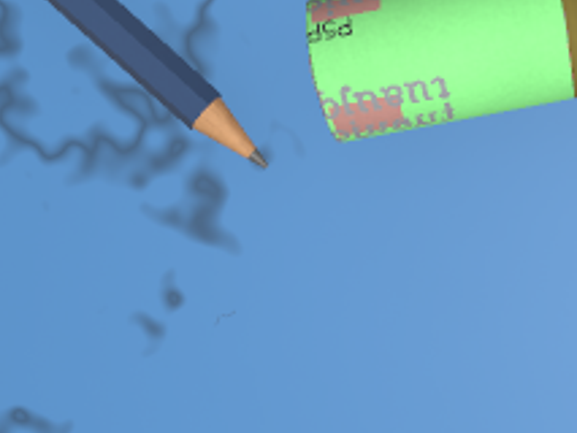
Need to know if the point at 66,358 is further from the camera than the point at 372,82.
yes
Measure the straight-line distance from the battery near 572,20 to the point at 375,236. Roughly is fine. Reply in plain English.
approx 5 centimetres
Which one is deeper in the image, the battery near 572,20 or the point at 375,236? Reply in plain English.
That would be the point at 375,236.
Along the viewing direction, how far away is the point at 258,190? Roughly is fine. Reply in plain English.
18 centimetres, roughly.
